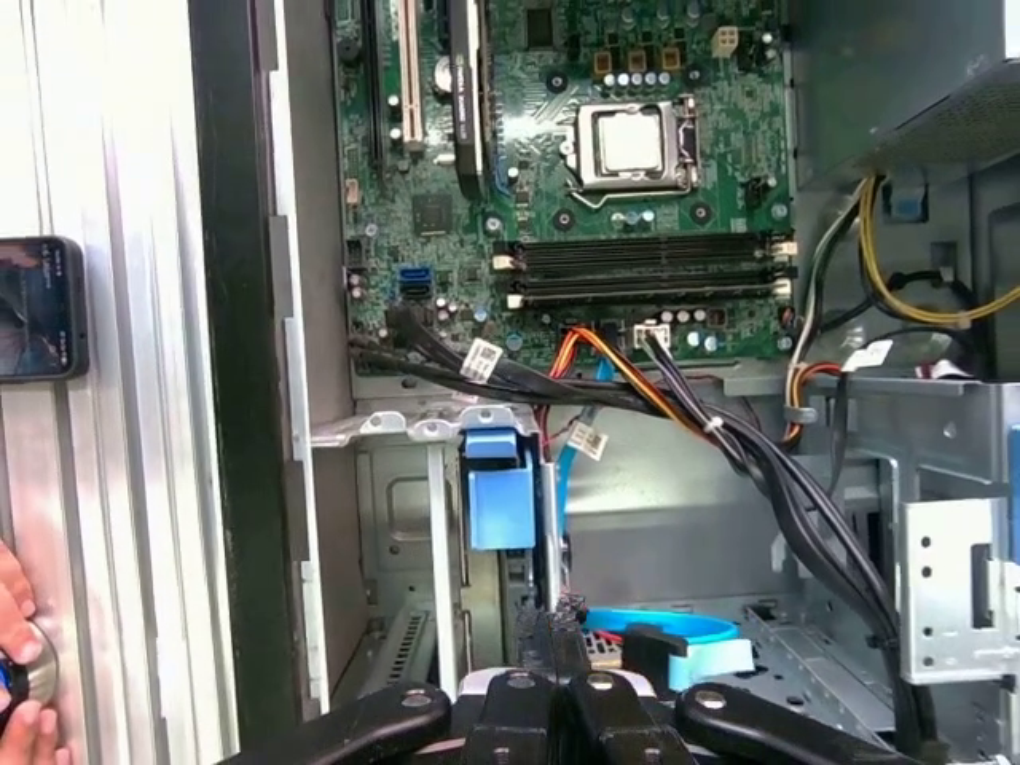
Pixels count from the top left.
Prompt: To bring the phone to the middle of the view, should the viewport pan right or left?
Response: Left.

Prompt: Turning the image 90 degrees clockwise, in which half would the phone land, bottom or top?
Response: Top.

